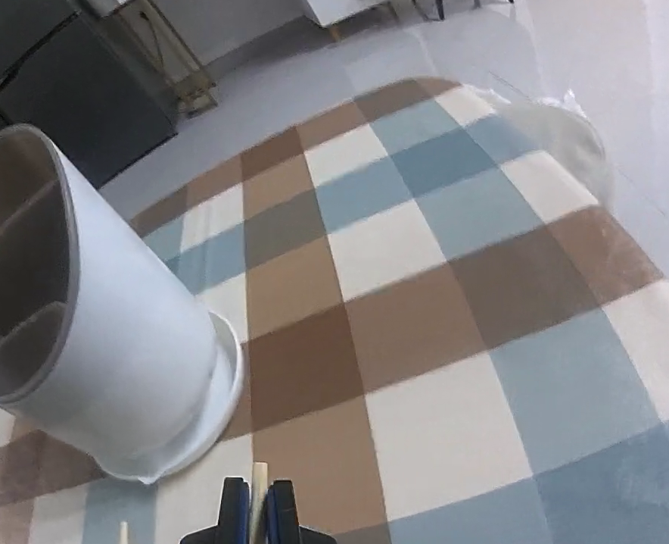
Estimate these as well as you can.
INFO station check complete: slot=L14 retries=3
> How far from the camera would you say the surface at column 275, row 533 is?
I'd estimate 85 mm.
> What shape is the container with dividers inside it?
It is shaped like a cylinder.
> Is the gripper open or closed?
The gripper is closed around a thin stick.
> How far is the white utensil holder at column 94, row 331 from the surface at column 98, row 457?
I get 86 mm.
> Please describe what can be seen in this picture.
A gripper with a thin pale stick between its jaws is over a table with a brown, blue and cream checked covering, near a white divided container.
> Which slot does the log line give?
The slot is L14.
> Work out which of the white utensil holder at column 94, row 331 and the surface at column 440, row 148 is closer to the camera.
Should be the white utensil holder at column 94, row 331.
